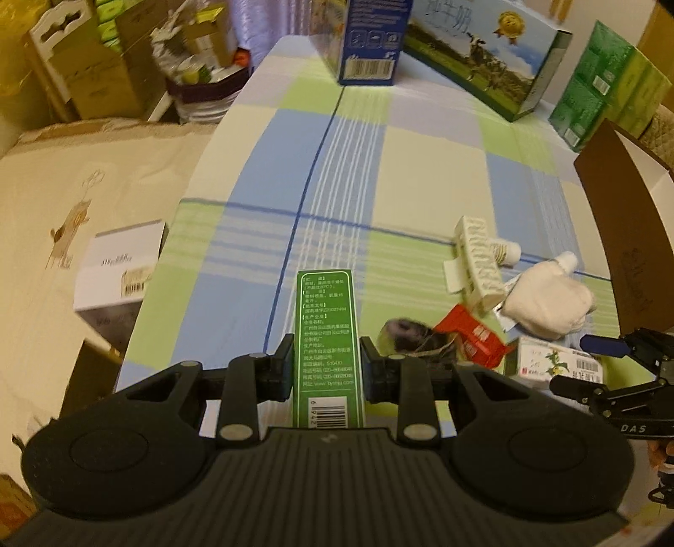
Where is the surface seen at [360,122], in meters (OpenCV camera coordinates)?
(0.041, -0.193, 0.387)

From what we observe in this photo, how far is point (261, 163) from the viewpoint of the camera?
0.34m

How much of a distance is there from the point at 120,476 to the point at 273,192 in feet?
1.00

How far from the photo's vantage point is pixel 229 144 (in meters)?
0.35

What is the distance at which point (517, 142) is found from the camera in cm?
41.6

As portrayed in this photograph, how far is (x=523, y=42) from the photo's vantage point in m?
0.32

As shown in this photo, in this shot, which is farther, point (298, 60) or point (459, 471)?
point (298, 60)

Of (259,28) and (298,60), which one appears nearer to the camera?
(298,60)

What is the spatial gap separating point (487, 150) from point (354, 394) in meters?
0.41

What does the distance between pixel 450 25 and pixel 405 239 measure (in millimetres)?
429

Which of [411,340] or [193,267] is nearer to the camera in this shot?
[411,340]

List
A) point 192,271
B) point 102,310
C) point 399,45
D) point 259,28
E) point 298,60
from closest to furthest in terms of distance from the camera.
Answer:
point 192,271 → point 102,310 → point 399,45 → point 298,60 → point 259,28

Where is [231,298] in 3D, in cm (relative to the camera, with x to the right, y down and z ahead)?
(-8.5, 2.7, 26.2)

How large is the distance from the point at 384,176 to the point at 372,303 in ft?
0.50

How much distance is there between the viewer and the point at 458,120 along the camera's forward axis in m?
0.42

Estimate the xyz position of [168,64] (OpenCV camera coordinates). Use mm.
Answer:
(-495, -624, 721)

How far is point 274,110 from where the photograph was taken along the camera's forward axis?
0.38 m

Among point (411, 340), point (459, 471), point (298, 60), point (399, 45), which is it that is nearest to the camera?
point (459, 471)

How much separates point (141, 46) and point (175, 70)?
0.505ft

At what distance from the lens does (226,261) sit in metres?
0.28

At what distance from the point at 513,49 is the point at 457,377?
0.52 m

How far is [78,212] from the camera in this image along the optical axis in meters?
0.61

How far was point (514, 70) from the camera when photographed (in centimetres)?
36.9
